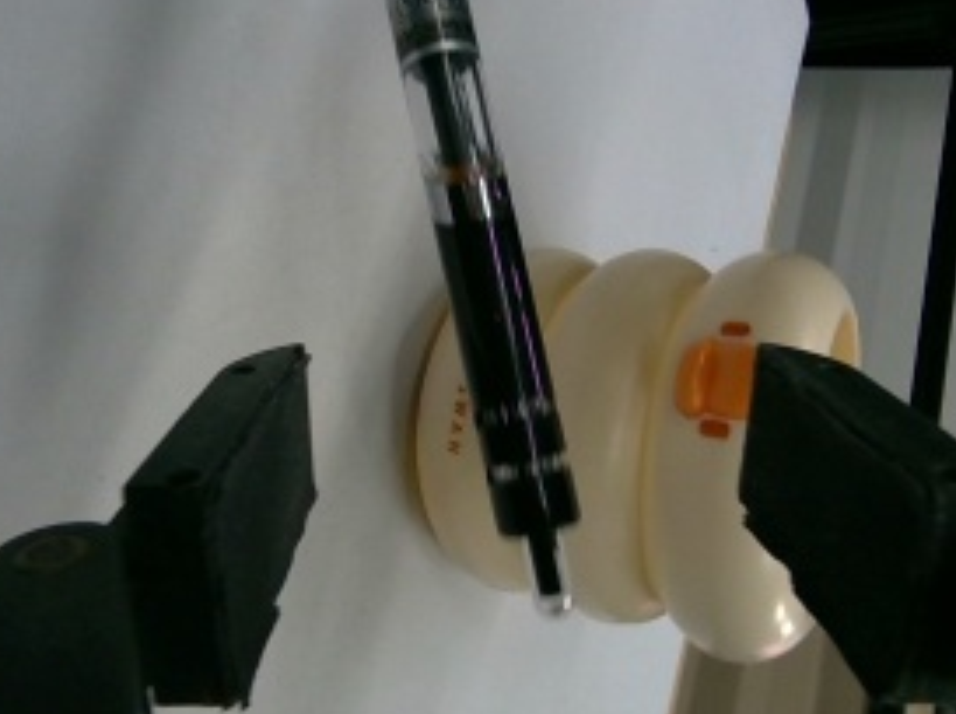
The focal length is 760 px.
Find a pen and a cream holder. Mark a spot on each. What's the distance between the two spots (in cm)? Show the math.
Pen: at (534, 505), depth ≈ 9.4 cm
Cream holder: at (660, 323), depth ≈ 17.8 cm
Offset across the image ≈ 4.5 cm
Depth offset = 17.8 - 9.4 = 8.4 cm
Total distance = √(offset across the image² + depth offset²) = √(4.5² + 8.4²) = 9.5 cm
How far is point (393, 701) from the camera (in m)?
0.213
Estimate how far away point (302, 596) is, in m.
0.179
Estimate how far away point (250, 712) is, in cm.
16.9
